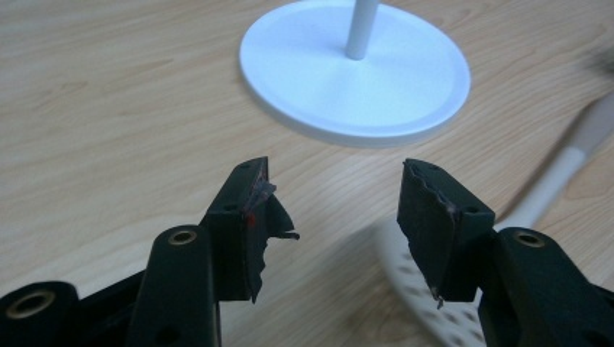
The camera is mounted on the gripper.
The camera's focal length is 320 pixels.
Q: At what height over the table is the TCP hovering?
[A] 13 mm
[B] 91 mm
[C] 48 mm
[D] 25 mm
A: [B] 91 mm
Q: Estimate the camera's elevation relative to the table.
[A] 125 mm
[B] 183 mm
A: [B] 183 mm
